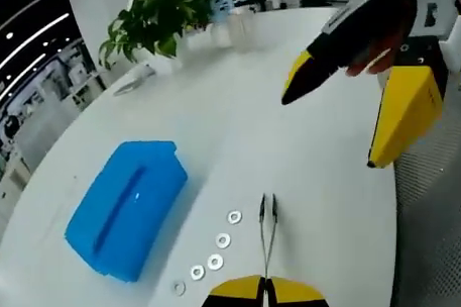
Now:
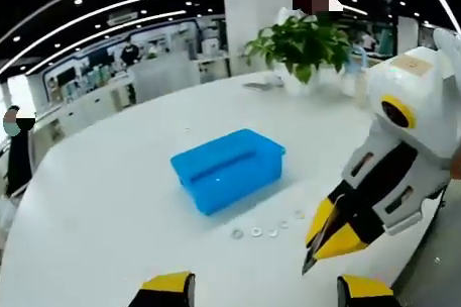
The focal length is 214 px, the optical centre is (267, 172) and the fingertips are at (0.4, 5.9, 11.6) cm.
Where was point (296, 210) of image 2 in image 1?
[227, 213]
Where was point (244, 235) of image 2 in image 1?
[187, 285]
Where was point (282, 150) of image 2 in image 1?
[173, 146]
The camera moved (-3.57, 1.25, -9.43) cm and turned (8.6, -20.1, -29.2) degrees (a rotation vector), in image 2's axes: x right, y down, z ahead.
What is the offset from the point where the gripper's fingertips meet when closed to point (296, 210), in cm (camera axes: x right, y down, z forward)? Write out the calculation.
Match in image 1: (227, 213)
Lens distortion: small
With the camera's turn undone = (227, 213) rotated by (-8.6, 20.1, 29.2) degrees = (276, 239)
Shift in y = 239 − 210 = 29 px
Pixels from centre = 239 − 172 = 67 px
Depth = (focal length × move down − pixels from centre × move ahead) ÷ shift = (214 × 1.25 − 67 × (-9.43)) ÷ 29 = (267.5 − (-631.81)) ÷ 29 = 899.31 ÷ 29 = 31.0 cm
Right of the camera ≈ 4.2 cm
Down from the camera ≈ 5.7 cm
From the fingertips = (right, down, depth) − fingertips = (4.2, 5.7, 31.0) − (0.4, 5.9, 11.6) = (3.8, -0.2, 19.4) cm
Between the fingers? no
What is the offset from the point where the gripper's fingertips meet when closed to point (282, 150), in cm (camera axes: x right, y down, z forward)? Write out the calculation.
Match in image 1: (173, 146)
Lens distortion: too large to triangulate
Depth by eye ≈ 35.1 cm
Right of the camera = (x − centre x) × depth ÷ focal length = (282 − 267) × 35.1 ÷ 214 = 2.5 cm
Down from the camera = (y − centre y) × depth ÷ focal length = (150 − 172) × 35.1 ÷ 214 = -3.6 cm
From the fingertips = (right, down, depth) − fingertips = (2.5, -3.6, 35.1) − (0.4, 5.9, 11.6) = (2.1, -9.5, 23.5) cm
Between the fingers? no
